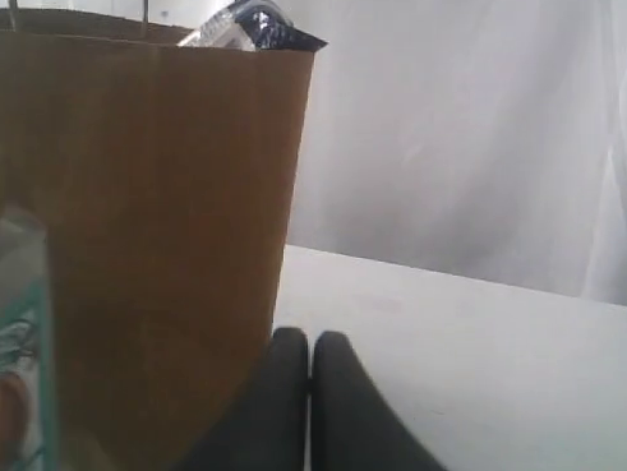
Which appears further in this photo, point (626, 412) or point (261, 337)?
point (626, 412)

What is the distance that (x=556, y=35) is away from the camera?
709mm

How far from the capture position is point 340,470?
0.07m

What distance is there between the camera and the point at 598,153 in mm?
750

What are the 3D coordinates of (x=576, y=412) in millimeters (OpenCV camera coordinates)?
(207, 139, 507)

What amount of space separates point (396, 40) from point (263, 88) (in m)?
0.47

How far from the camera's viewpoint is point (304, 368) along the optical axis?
10.0cm

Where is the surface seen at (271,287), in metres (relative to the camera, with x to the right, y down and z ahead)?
(-0.027, 0.033, 0.402)

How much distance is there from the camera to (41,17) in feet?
1.41

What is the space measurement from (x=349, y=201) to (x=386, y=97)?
0.15 metres

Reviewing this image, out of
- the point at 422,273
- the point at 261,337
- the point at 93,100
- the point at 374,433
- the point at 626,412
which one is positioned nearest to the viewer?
the point at 374,433

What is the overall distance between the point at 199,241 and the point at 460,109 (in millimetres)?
511

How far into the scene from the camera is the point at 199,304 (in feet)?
1.20

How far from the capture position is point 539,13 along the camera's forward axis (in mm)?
703

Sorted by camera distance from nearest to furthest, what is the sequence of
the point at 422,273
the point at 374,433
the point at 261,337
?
the point at 374,433 < the point at 261,337 < the point at 422,273

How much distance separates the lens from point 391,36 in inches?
29.49

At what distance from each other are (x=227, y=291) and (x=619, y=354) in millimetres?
408

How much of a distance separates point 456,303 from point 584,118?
277mm

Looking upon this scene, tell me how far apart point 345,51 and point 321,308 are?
331mm

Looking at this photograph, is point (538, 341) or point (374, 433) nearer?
point (374, 433)

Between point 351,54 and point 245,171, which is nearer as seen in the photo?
point 245,171

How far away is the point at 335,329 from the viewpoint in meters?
0.59

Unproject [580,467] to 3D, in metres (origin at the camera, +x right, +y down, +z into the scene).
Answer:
(0.184, 0.160, 0.448)
